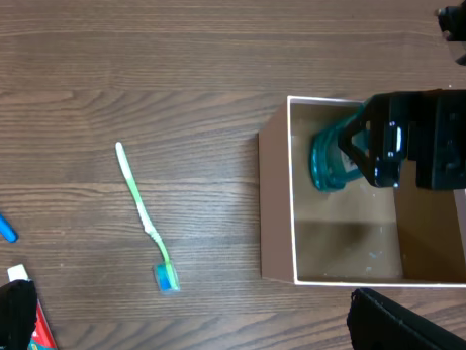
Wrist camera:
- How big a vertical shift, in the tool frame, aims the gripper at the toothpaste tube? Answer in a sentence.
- Offset is 23.0 centimetres down.
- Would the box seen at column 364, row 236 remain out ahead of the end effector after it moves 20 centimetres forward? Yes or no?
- yes
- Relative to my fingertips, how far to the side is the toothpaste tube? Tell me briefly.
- Roughly 15.3 centimetres to the left for the toothpaste tube.
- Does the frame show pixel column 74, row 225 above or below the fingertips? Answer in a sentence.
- In the frame, pixel column 74, row 225 is above the fingertips.
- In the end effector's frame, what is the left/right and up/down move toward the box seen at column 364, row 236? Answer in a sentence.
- The alignment correction needed for the box seen at column 364, row 236 in the tool frame is 21.9 centimetres to the right and 17.0 centimetres down.
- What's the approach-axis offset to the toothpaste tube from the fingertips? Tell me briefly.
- 15.6 centimetres more.
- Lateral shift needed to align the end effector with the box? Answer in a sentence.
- My estimate is 21.9 centimetres to the right.
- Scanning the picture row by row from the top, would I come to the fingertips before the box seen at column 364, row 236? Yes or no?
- No.
